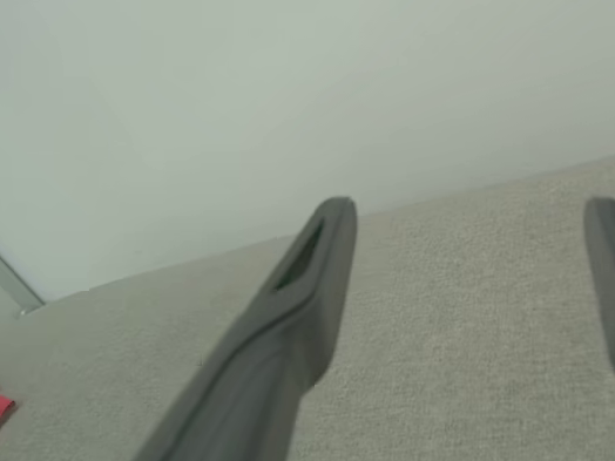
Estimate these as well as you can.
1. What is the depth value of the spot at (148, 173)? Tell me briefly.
The depth is 87.2 cm.
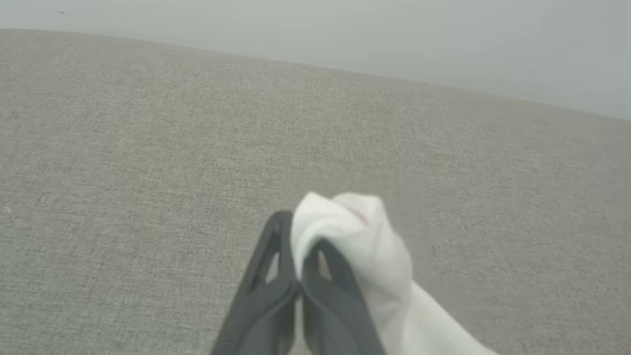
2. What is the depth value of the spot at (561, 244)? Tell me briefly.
The depth is 28.5 cm.
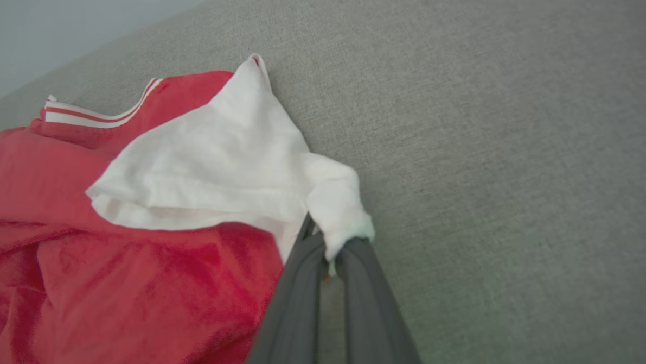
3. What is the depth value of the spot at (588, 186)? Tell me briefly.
The depth is 12.2 cm.
